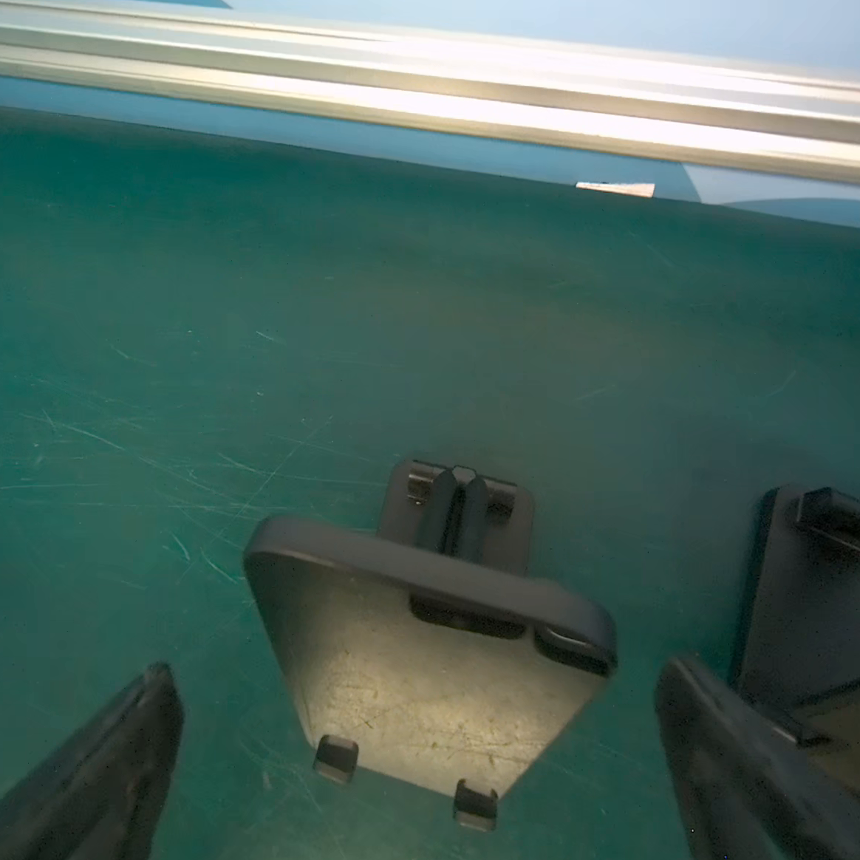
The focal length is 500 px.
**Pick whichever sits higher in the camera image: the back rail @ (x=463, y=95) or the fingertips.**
the back rail @ (x=463, y=95)

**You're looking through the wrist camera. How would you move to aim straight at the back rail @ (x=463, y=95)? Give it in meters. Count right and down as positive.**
(0.029, -0.114)

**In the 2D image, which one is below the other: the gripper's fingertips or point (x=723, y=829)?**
point (x=723, y=829)

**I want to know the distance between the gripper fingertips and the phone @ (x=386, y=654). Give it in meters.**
0.014

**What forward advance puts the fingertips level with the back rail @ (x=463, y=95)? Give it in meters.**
0.234

